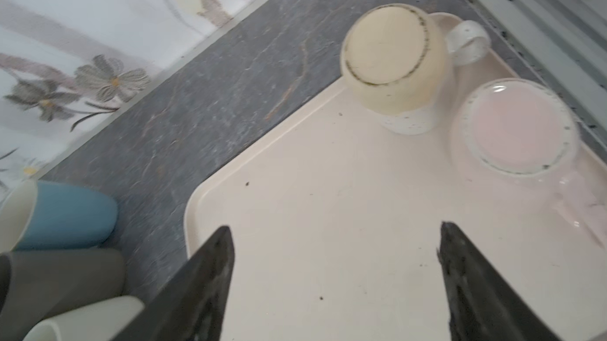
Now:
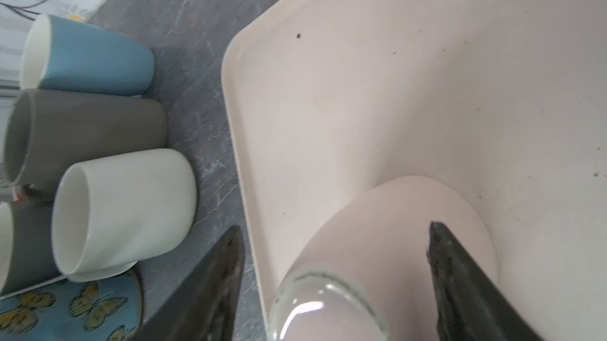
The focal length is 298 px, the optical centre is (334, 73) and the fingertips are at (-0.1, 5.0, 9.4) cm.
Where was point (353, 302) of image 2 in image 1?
out of view
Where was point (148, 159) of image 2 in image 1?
[110, 309]
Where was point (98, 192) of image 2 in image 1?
out of view
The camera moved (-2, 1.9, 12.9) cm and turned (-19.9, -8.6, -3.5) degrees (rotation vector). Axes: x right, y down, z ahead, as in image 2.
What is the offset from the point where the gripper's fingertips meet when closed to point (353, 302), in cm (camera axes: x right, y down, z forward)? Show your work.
Match in image 1: out of view, so can't triangulate
Depth ≈ 9.0 cm
Right of the camera ≈ 0.6 cm
Down from the camera ≈ 6.5 cm
Offset = (right, down, depth) − fingertips = (0.6, 6.5, 9.0) − (-0.1, 5.0, 9.4) = (0.7, 1.5, -0.4) cm
Would closing now pinch that exact spot? maybe
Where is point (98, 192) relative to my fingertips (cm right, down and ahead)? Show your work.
Match in image 1: out of view, so can't triangulate
Depth ≈ 23.3 cm
Right of the camera ≈ -18.6 cm
Down from the camera ≈ 8.8 cm
Offset = (right, down, depth) − fingertips = (-18.6, 8.8, 23.3) − (-0.1, 5.0, 9.4) = (-18.5, 3.8, 13.9) cm
Would closing now pinch that exact spot? no
